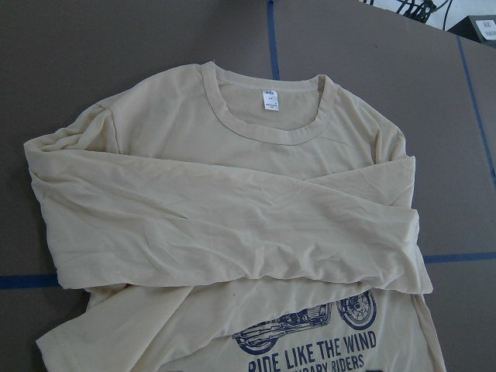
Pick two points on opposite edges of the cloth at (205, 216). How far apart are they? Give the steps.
Real size ≈ 39.6 cm
Edges: (43, 217), (418, 216)
Size in pixels = √((418 − 43)² + (217 − 216)²) = 375 px
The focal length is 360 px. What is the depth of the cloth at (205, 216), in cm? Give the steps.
Depth = focal length × real size / size in pixels = 360 × 39.6 / 375 = 38.0 cm
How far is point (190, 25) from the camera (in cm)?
41.4
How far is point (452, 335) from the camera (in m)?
0.45
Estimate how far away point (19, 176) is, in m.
0.30
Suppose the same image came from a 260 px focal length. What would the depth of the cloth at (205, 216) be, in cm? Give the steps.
Depth = focal length × real size / size in pixels = 260 × 39.6 / 375 = 27.5 cm
